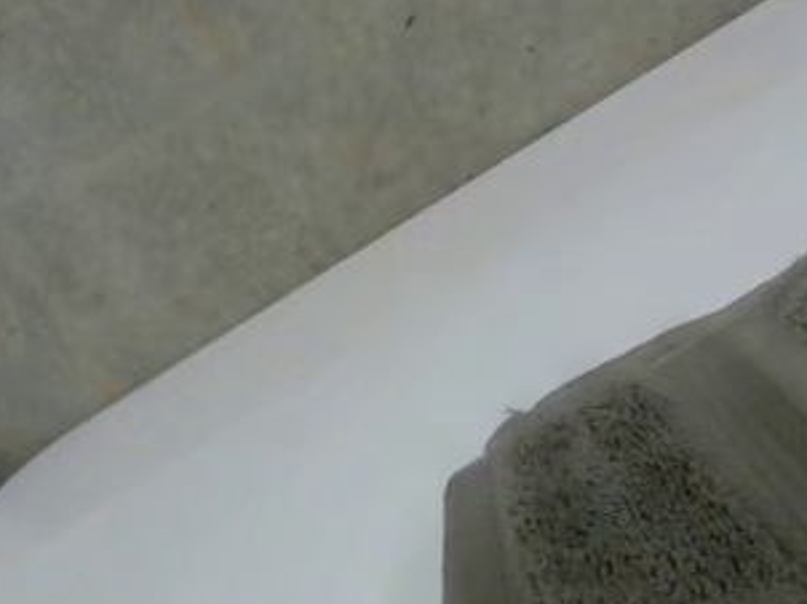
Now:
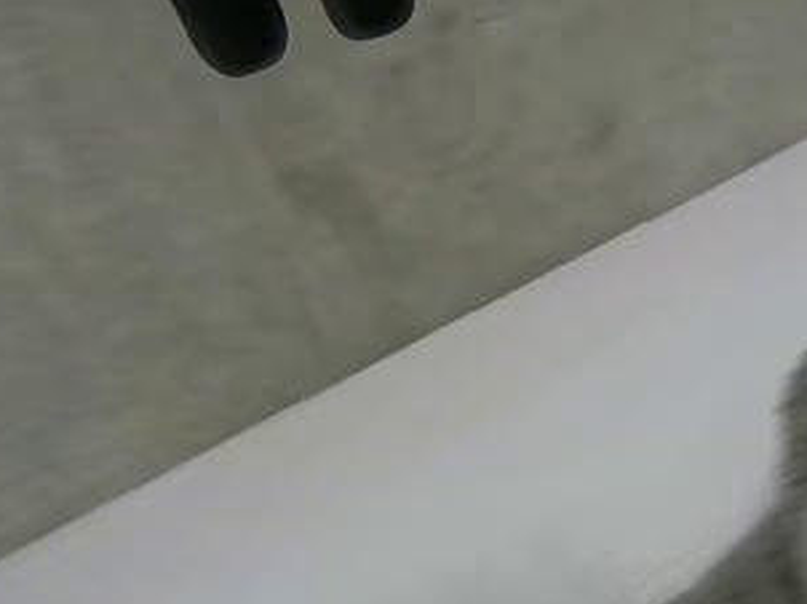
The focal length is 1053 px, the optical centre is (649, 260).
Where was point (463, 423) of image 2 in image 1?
out of view
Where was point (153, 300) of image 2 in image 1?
out of view
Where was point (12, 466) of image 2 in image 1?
[515, 77]
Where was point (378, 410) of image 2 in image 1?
out of view
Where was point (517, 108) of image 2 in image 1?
out of view
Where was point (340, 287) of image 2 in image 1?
out of view
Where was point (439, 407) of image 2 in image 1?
out of view
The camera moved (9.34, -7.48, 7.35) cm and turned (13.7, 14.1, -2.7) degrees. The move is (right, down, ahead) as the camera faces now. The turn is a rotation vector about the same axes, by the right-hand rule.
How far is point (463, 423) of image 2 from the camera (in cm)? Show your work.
Same point in image 1: out of view, so can't triangulate
Estimated depth ≈ 50.4 cm
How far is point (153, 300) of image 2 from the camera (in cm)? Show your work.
Same point in image 1: out of view, so can't triangulate
Estimated depth ≈ 56.4 cm
